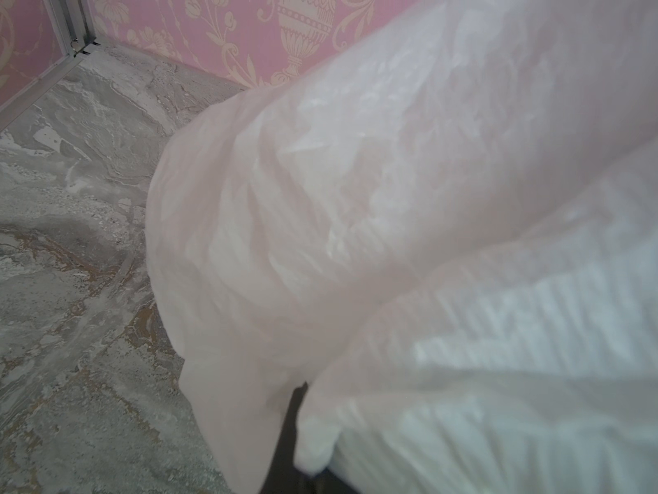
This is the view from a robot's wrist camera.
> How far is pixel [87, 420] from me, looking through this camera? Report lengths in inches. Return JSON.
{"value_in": 7.0}
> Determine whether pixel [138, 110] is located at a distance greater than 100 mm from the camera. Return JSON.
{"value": true}
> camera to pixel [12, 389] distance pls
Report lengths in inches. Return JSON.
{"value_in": 6.7}
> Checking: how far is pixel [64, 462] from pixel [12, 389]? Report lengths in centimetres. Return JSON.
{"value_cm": 5.9}
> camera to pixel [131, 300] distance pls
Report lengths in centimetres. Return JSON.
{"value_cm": 22.4}
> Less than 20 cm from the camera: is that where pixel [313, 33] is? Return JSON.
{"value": false}
